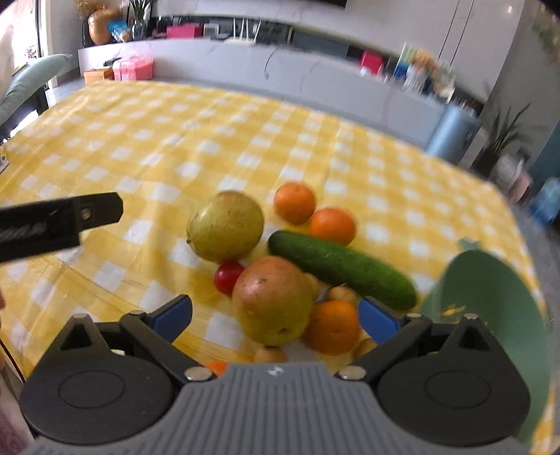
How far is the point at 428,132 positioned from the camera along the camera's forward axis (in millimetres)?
1373

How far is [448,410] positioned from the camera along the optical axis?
0.123ft

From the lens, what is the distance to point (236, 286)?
0.19 metres

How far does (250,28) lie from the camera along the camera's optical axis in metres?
1.37

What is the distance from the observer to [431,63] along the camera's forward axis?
1.20 m

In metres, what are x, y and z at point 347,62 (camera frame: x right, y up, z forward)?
(0.472, 1.142, 1.416)

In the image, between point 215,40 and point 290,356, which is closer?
point 290,356

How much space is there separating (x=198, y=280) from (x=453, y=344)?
0.20m

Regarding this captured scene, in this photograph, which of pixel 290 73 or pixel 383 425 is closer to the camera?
pixel 383 425

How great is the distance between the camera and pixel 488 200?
0.43 m

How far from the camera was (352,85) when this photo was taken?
4.405ft

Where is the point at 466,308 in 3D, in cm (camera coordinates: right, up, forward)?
(21.9, -8.4, 23.5)

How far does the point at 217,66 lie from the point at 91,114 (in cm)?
135.5

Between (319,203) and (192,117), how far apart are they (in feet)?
0.90

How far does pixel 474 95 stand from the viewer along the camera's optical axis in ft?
4.12

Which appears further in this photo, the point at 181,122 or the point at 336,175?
the point at 181,122

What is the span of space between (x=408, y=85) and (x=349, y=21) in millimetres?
573

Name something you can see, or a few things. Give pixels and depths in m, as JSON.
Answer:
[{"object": "green colander bowl", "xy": [490, 315], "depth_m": 0.218}, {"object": "cucumber", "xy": [341, 269], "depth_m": 0.225}, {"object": "yellow checked cloth", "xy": [174, 147], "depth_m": 0.345}, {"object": "red-yellow apple", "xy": [273, 300], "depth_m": 0.166}, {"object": "cherry tomato", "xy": [228, 276], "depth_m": 0.212}, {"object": "yellow-green pear", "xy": [225, 225], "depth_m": 0.203}]
